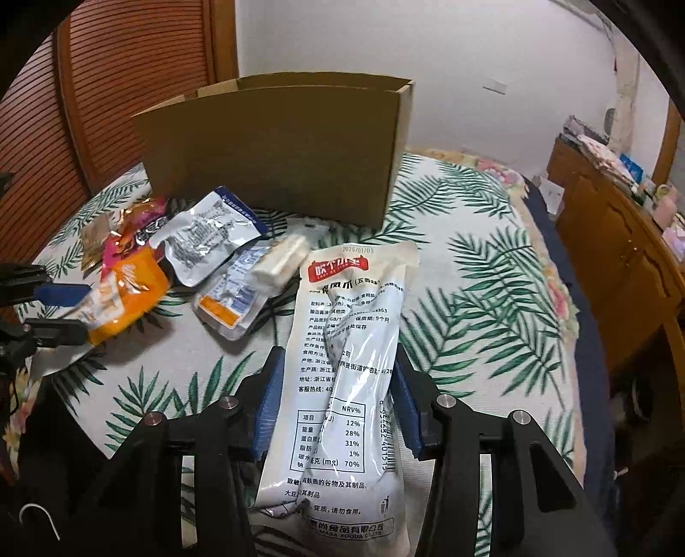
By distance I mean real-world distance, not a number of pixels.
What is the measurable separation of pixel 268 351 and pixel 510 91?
2.156 metres

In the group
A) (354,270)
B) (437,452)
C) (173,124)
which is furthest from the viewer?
(173,124)

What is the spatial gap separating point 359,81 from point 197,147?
0.260m

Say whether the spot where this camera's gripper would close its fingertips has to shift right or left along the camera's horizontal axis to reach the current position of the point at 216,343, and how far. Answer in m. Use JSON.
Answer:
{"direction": "left", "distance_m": 0.079}

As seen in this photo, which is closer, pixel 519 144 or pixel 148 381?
pixel 148 381

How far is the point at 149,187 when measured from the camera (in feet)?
1.033

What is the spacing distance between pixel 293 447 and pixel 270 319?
97 mm

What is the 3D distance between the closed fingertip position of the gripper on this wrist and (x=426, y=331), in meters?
0.070

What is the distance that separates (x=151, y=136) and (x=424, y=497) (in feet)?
1.296

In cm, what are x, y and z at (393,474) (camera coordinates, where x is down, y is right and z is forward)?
(6.8, 2.1, 7.5)

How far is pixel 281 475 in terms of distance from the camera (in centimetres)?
7.7

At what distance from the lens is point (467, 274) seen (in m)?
0.201

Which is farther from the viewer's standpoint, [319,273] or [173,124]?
[173,124]

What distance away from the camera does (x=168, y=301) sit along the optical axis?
177mm

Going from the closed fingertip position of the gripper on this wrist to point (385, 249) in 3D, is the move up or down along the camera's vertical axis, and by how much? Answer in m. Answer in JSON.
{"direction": "up", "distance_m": 0.058}

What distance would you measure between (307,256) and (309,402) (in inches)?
3.90

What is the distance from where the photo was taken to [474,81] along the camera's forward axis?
1.237 m

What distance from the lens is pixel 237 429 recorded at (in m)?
0.068

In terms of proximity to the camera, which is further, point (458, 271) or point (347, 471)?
point (458, 271)

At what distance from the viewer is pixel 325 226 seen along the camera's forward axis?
235 millimetres

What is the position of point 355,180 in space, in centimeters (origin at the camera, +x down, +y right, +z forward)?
(-8.4, 1.6, 20.3)

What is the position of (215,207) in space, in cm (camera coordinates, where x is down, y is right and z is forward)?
(-6.4, -10.0, 19.9)

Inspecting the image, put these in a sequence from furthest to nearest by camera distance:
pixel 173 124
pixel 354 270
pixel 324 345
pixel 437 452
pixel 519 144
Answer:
1. pixel 519 144
2. pixel 173 124
3. pixel 354 270
4. pixel 324 345
5. pixel 437 452

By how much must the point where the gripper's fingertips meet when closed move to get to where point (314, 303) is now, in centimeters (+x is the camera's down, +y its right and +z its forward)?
(-2.6, -1.2, 0.8)

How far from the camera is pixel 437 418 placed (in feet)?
0.232

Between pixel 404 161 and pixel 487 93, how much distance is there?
1.770 m

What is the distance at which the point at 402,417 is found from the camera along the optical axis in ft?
0.270
